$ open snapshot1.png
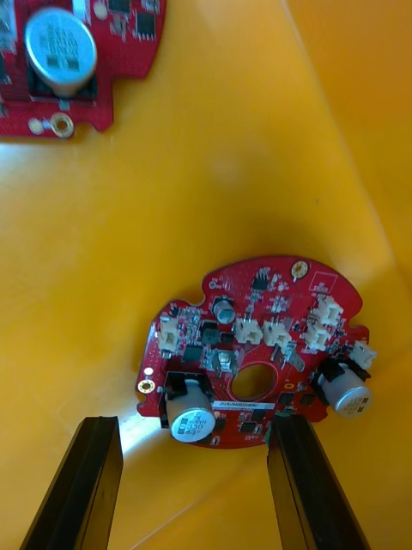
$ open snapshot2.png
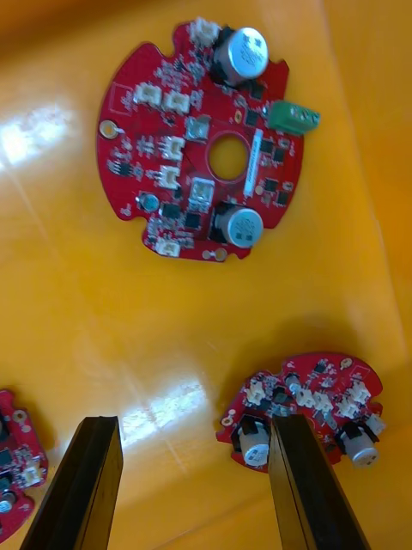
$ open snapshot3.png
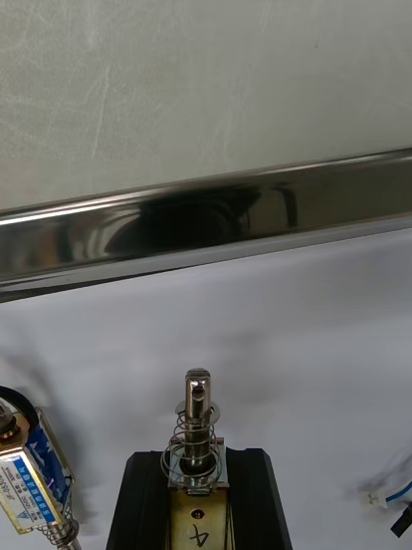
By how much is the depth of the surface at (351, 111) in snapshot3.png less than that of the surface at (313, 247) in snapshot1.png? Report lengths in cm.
4.0 centimetres
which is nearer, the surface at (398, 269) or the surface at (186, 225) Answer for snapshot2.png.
The surface at (186, 225)
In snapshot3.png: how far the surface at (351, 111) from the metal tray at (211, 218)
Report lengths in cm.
5.2 centimetres
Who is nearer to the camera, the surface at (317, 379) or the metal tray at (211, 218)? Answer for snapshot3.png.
The metal tray at (211, 218)
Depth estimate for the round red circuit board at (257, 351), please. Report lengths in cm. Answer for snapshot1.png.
12.7 centimetres
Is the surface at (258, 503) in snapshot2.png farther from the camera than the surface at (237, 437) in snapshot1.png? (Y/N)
Y
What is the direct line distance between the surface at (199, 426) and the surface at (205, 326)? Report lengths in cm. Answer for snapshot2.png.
6.0 centimetres
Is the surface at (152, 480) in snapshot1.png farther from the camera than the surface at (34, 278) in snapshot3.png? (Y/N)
Y
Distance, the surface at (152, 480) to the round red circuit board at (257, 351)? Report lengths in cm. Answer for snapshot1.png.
7.4 centimetres
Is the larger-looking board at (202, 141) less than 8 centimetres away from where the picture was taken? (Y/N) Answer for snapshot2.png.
N
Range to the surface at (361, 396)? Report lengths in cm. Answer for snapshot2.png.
17.4 centimetres
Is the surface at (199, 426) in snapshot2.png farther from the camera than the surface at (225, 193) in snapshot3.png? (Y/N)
Y
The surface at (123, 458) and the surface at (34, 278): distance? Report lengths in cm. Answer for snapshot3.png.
7.5 centimetres
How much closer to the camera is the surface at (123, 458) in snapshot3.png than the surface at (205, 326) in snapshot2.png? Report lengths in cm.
4.8 centimetres
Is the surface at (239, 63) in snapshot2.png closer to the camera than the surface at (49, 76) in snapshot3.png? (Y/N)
N
